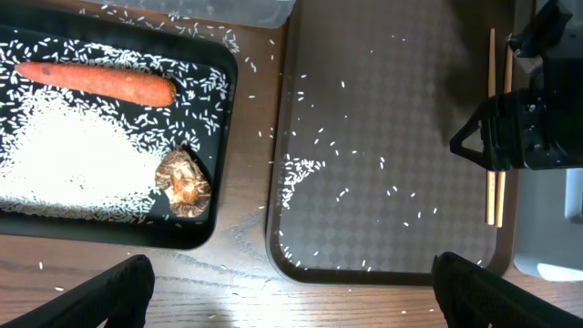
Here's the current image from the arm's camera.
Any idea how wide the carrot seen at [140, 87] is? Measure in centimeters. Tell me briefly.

The carrot seen at [140, 87] is approximately 2.4 centimeters in width.

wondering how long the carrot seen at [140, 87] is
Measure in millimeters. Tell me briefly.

Measured end to end, the carrot seen at [140, 87] is approximately 136 millimeters.

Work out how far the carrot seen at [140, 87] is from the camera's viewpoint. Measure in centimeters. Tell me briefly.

From where the picture was taken, the carrot seen at [140, 87] is about 26.1 centimeters away.

